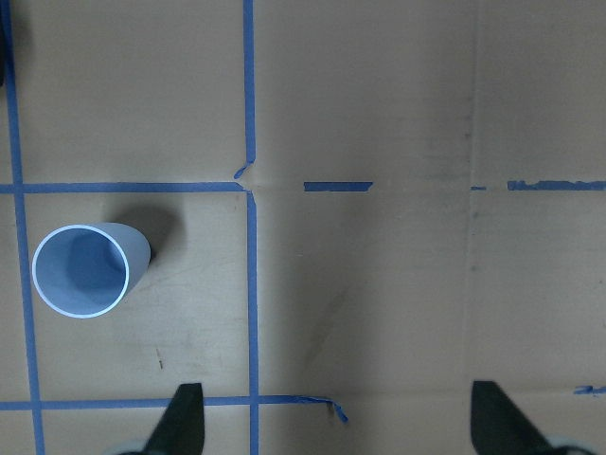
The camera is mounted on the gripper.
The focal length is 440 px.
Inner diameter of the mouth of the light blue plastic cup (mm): 73
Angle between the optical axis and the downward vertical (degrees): 8
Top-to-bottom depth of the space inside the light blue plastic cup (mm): 103
